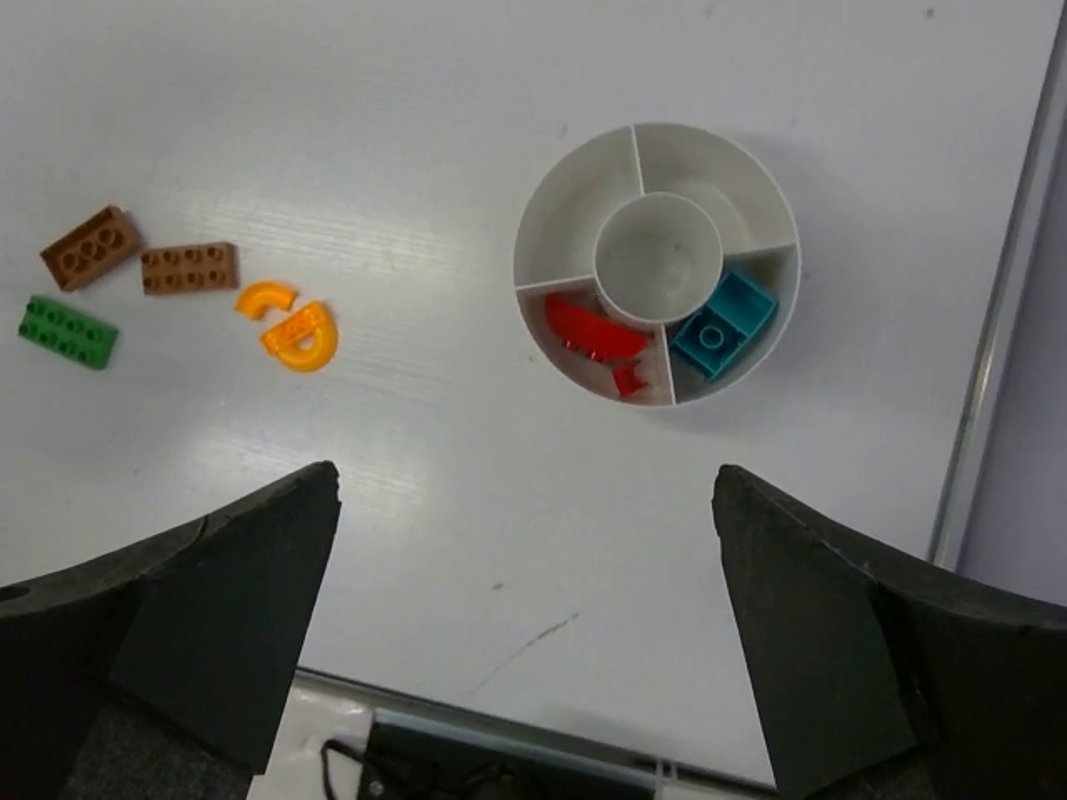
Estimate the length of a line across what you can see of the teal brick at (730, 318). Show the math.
Physical size ≈ 5.5 cm
Edge pixels: (691, 364), (758, 286)
Size in pixels = √((758 − 691)² + (364 − 286)²) = 103 px
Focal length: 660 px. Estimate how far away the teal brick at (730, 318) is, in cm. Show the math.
Depth = focal length × physical size ÷ size in pixels = 660 × 5.5 ÷ 103 = 35.2 cm
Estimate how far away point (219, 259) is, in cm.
44.6
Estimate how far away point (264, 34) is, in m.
0.443
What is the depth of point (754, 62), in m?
0.417
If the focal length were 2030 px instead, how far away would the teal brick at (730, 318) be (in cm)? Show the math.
Depth = focal length × physical size ÷ size in pixels = 2030 × 5.5 ÷ 103 = 108.4 cm
